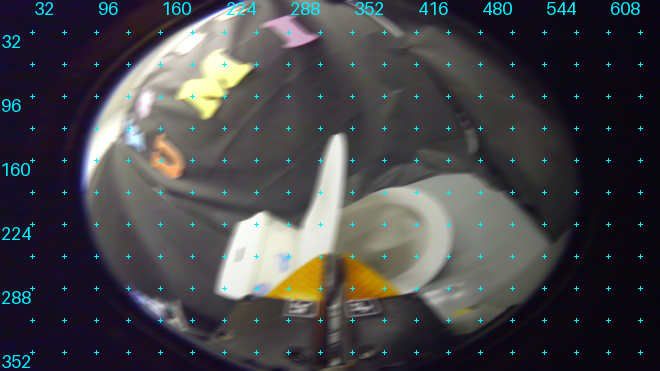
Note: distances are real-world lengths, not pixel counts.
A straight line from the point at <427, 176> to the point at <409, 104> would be 459 mm long.
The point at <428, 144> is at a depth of 777 mm.
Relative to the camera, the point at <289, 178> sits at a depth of 977 mm.
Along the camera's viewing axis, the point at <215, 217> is 1110 mm out.
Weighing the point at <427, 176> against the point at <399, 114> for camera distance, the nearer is the point at <399, 114>.
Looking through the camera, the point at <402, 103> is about 663 mm away.
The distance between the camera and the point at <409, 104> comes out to 656 mm.
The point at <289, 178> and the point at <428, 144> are 840 mm apart.
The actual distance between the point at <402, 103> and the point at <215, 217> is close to 1598 mm.
